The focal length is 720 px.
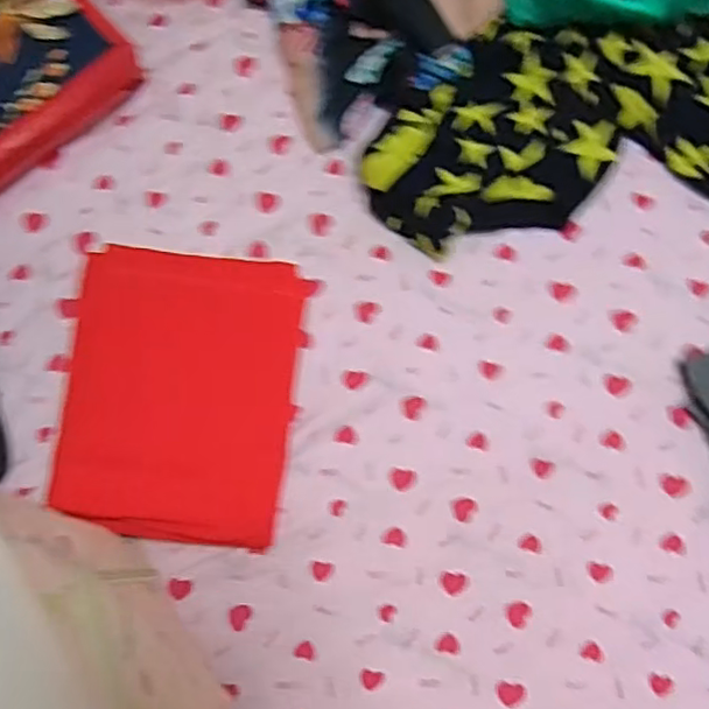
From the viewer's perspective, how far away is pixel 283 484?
620 millimetres

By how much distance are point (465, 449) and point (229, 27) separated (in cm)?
48.7

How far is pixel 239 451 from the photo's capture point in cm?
62.5

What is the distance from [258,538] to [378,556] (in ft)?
0.34

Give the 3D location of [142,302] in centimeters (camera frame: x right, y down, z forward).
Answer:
(-19.3, -4.7, 64.2)

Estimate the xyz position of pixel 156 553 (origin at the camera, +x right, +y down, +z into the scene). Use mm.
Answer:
(-170, 171, 594)

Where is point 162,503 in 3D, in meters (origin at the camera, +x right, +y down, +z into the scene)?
(-0.166, 0.129, 0.601)

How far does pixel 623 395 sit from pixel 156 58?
0.56 m

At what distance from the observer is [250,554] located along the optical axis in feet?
1.99

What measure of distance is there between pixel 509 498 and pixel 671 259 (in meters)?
0.28

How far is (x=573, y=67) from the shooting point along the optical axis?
2.390ft

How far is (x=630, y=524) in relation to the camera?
639 millimetres

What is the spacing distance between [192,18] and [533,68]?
34.6 cm

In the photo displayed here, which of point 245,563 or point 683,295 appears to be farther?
point 683,295

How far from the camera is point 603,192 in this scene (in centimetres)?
73.0

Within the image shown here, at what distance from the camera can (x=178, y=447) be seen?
2.020 feet

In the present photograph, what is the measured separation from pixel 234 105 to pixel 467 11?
237 millimetres

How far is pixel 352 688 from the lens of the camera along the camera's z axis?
58.3 cm

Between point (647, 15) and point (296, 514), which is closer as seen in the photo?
point (296, 514)

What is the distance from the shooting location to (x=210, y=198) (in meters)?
0.69

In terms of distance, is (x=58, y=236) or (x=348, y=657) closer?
(x=348, y=657)
